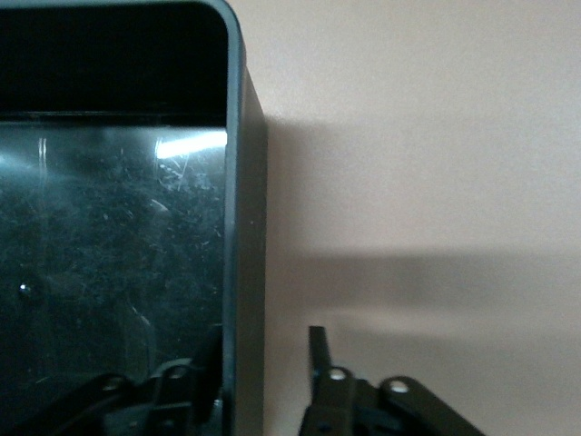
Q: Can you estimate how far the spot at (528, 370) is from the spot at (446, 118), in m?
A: ~0.149 meters
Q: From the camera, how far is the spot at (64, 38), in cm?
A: ~12.9 centimeters
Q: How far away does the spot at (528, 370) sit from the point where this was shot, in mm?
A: ~195 millimeters
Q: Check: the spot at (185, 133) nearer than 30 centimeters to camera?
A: yes
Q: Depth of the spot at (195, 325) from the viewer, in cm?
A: ~20.8 centimeters
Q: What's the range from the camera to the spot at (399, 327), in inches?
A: ~7.9 inches
